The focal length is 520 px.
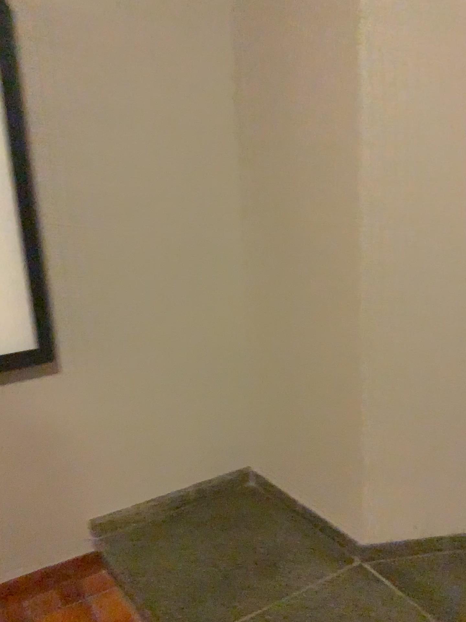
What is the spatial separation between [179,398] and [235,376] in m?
0.24

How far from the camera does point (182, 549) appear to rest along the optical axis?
184 centimetres

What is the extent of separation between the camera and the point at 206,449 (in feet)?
7.07

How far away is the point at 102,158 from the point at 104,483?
120 centimetres

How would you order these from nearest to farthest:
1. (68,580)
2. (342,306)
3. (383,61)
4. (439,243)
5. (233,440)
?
(383,61) → (439,243) → (342,306) → (68,580) → (233,440)

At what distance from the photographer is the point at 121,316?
6.19 ft

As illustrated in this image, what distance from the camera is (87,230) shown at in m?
1.77

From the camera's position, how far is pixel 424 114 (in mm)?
1460

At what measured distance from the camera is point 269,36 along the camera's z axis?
177cm

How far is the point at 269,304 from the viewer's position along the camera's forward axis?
6.62 ft

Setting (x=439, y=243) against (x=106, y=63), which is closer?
(x=439, y=243)

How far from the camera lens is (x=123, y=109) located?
1.76 meters

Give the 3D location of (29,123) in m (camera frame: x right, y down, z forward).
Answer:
(-0.64, -0.56, 1.62)

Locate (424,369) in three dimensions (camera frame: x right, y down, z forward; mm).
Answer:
(609, 206, 1634)

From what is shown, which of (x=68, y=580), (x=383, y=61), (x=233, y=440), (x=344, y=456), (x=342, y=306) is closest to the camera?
(x=383, y=61)

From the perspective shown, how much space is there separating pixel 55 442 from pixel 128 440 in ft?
0.89

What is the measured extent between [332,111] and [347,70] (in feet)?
0.38

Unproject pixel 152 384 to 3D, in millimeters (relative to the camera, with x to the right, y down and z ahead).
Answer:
(-306, 308, 1998)

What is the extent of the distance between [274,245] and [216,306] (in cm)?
35

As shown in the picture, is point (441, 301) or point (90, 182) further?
point (90, 182)

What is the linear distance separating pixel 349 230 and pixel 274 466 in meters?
1.06

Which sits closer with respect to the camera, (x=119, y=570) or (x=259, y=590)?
(x=259, y=590)

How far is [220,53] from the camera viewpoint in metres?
1.89
